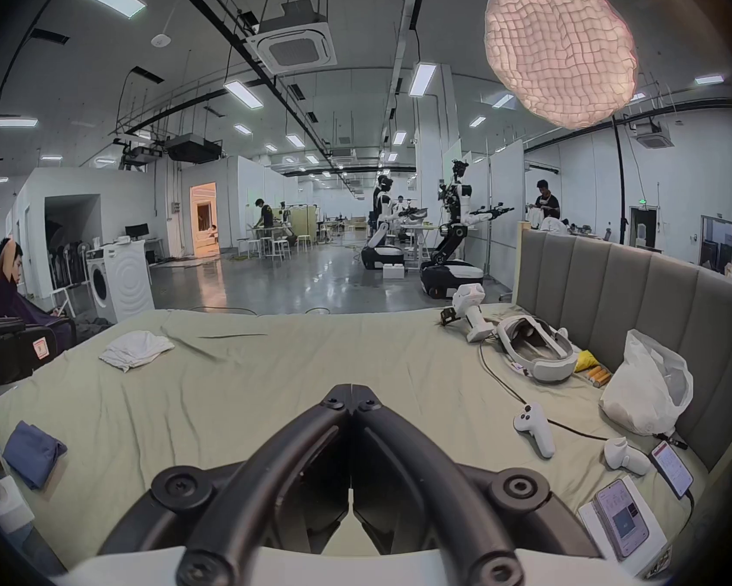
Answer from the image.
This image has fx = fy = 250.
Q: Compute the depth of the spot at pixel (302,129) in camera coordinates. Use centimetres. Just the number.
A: 616
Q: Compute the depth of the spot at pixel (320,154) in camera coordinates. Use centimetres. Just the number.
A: 674
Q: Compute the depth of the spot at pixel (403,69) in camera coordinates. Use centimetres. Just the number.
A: 427
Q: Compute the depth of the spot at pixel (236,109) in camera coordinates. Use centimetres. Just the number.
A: 480
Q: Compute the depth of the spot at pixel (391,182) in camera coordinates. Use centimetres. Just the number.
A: 382
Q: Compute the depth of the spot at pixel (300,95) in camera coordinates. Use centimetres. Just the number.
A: 520
